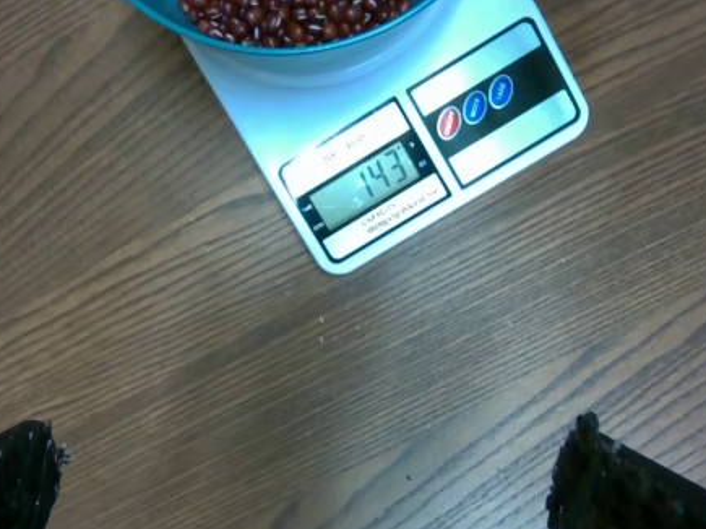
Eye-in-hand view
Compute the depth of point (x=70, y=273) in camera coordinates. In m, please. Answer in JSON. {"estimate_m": 0.278}
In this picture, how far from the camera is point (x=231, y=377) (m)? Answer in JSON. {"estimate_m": 0.281}
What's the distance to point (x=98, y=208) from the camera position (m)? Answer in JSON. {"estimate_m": 0.277}
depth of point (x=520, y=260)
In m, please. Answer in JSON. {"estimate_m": 0.280}
